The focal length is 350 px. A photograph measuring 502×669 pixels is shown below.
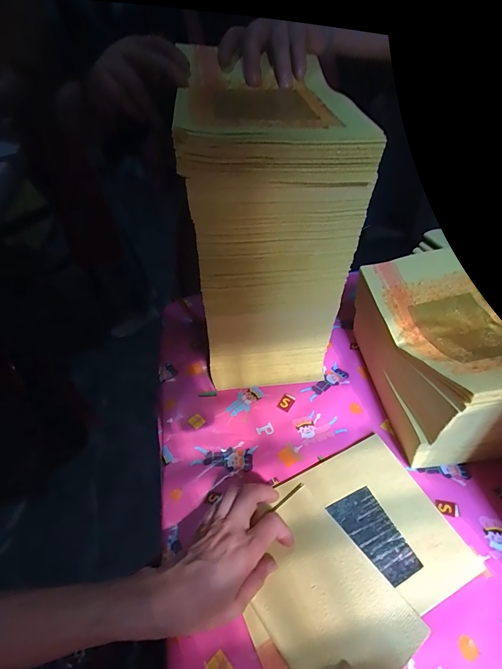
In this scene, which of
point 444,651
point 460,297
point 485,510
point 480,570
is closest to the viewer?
point 444,651

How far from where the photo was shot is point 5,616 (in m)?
0.262

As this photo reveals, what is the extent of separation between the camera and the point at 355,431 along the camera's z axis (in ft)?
1.497

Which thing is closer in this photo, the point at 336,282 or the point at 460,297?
the point at 336,282

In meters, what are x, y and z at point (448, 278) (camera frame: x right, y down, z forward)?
(0.250, -0.071, 0.446)

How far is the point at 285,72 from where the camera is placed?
36.6cm

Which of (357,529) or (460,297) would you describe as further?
(460,297)

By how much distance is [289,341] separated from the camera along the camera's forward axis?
451mm

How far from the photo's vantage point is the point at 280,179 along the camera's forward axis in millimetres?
283

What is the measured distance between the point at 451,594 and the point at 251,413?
278mm

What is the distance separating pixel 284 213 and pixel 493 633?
1.372 feet

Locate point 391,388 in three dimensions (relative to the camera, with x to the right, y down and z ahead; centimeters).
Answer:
(17.8, 6.9, 45.0)

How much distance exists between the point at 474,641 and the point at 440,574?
5.1cm

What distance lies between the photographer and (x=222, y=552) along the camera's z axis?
0.307 meters

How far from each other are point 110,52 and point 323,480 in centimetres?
54.6

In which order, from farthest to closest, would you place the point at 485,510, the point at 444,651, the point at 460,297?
the point at 460,297 → the point at 485,510 → the point at 444,651

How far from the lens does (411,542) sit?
0.365 meters

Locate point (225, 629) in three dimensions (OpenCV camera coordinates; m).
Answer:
(-0.023, 0.274, 0.326)

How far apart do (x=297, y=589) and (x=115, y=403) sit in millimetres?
1173

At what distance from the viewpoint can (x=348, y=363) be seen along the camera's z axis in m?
0.538

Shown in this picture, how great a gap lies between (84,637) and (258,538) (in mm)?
150
